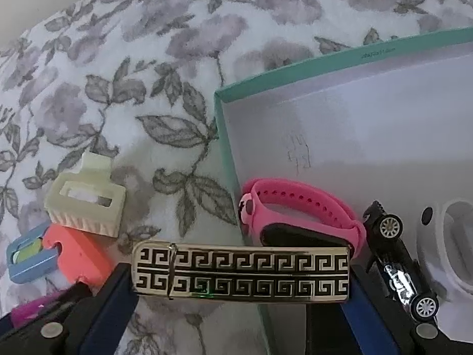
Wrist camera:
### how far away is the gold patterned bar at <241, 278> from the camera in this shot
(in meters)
In camera coordinates, the gold patterned bar at <241, 278> has a depth of 0.104 meters.

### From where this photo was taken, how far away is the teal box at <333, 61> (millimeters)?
The teal box at <333, 61> sits 182 millimeters from the camera.

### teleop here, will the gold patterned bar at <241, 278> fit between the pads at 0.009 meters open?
Nope.

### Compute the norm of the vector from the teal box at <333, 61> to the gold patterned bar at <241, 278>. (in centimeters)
The vector from the teal box at <333, 61> to the gold patterned bar at <241, 278> has a length of 14.8 centimeters.

